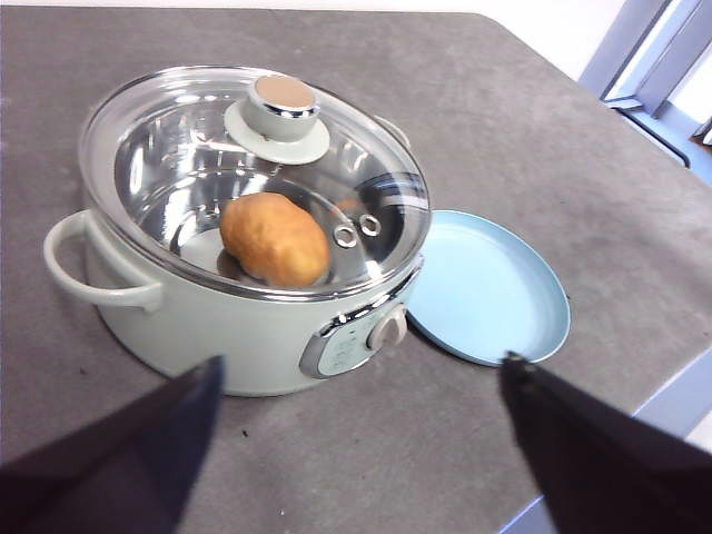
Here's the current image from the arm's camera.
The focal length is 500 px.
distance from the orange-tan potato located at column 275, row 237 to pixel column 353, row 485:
19 cm
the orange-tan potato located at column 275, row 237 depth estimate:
36 cm
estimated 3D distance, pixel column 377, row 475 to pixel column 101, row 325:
24 cm
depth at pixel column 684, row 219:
77 cm
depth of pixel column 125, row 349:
39 cm
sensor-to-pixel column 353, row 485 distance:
37 cm
